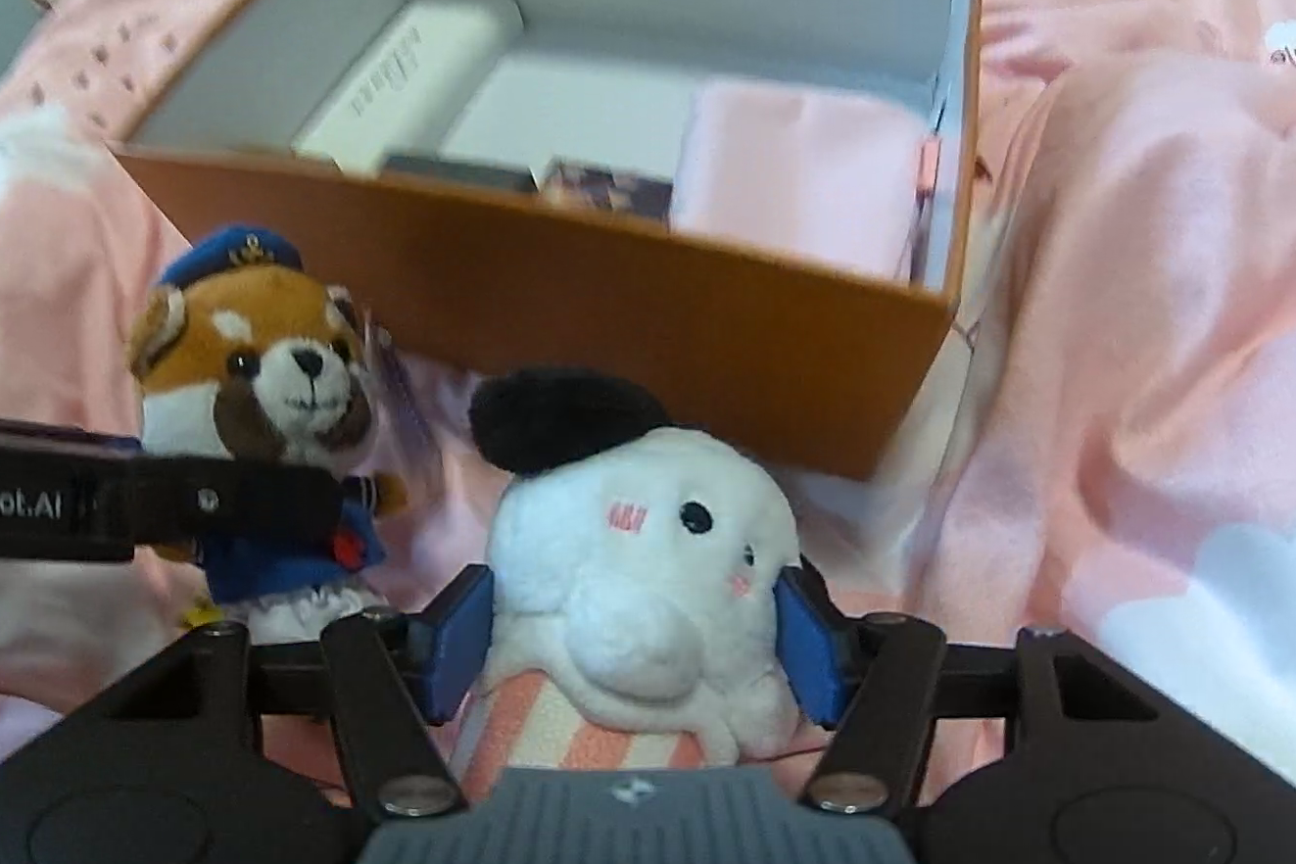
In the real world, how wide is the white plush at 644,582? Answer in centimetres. Somewhere near 4.9 centimetres.
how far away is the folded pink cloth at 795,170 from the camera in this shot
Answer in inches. 9.6 inches, roughly.
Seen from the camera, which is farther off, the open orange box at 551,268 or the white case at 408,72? The white case, it's more distant.
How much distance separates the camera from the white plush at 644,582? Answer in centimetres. I'd estimate 12.2 centimetres.
